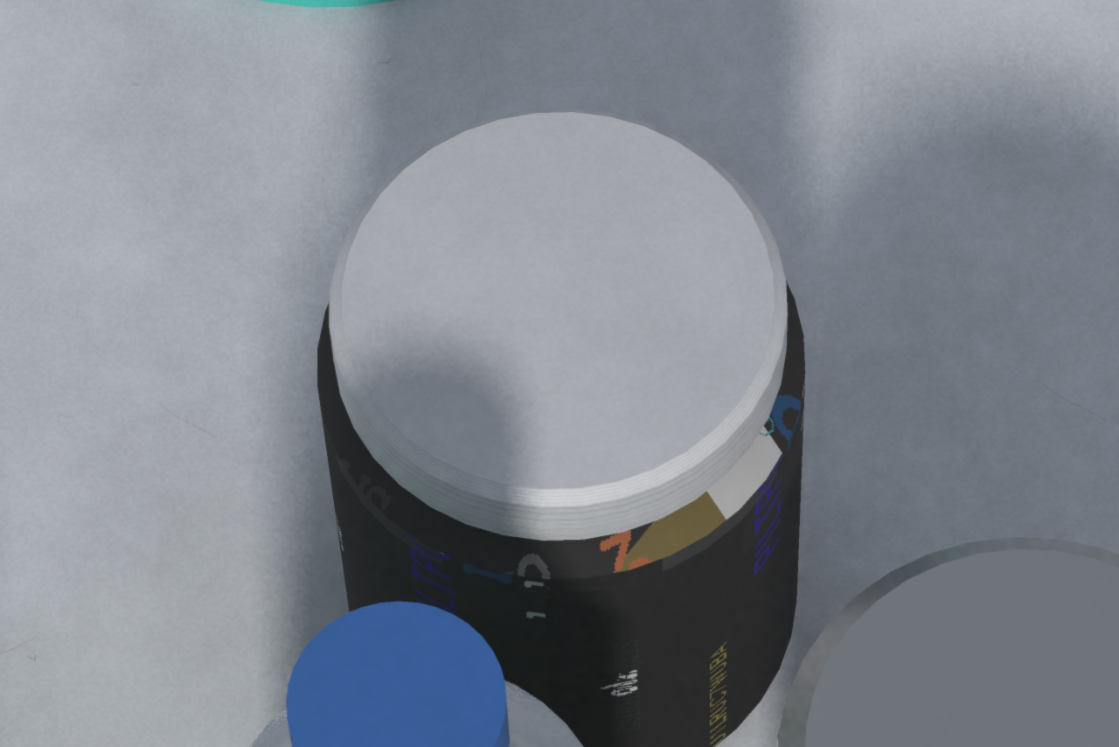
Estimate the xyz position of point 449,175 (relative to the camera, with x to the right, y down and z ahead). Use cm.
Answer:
(-1.7, -3.1, 77.5)

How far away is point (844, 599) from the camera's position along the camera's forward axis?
856 mm

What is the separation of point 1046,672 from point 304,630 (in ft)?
0.565

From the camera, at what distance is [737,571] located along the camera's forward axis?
786 millimetres

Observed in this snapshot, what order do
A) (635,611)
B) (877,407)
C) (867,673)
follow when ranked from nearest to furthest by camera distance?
(867,673) < (635,611) < (877,407)

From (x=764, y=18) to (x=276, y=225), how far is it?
9.8 cm

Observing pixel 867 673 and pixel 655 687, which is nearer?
pixel 867 673

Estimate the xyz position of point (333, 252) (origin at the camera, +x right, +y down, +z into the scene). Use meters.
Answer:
(-0.040, -0.022, 0.892)

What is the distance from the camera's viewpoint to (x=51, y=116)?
0.907 m

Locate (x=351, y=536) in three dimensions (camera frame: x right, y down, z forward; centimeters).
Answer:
(-3.3, 2.6, 79.6)

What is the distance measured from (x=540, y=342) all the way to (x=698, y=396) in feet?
0.085

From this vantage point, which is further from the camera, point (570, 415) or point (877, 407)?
point (877, 407)

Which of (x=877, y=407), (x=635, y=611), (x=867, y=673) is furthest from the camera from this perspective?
(x=877, y=407)

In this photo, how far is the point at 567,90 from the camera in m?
0.907

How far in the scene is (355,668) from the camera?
2.234ft

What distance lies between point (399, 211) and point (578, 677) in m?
0.081

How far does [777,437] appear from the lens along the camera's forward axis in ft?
2.533

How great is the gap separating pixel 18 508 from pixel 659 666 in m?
0.133

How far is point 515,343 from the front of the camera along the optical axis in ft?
2.493

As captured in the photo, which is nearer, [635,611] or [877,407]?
[635,611]

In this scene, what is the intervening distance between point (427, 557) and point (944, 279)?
0.502 ft

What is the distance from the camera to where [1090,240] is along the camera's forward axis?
889mm

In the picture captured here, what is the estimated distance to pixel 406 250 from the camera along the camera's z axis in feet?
2.521
